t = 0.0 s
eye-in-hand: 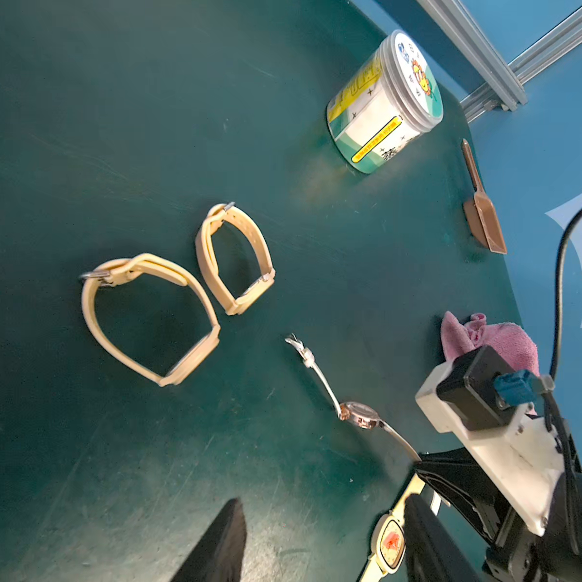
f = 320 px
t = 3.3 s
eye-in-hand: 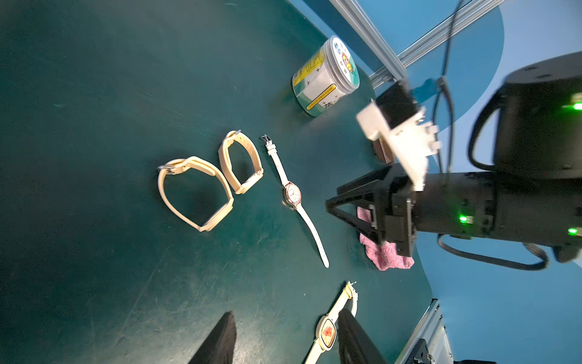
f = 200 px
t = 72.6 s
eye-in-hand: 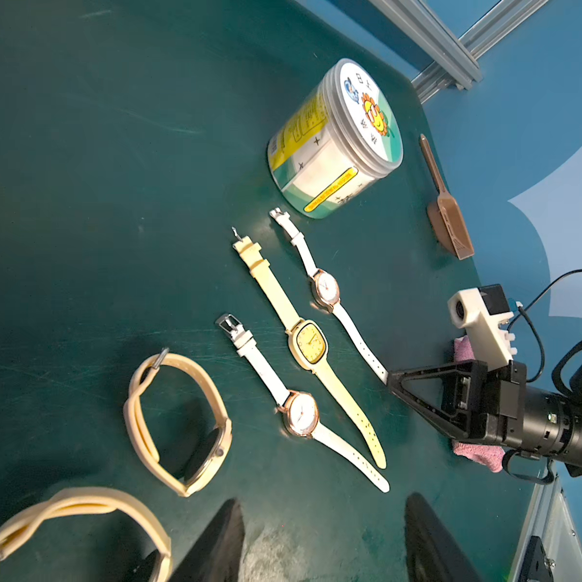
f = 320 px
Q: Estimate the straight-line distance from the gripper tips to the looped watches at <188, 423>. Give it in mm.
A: 122 millimetres away.
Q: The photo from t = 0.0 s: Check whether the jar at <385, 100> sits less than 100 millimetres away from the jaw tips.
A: no
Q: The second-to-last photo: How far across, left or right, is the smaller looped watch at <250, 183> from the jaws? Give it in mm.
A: For the smaller looped watch at <250, 183>: 39 millimetres to the left.
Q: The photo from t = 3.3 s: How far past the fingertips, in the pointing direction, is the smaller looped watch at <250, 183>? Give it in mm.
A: Something like 135 millimetres.
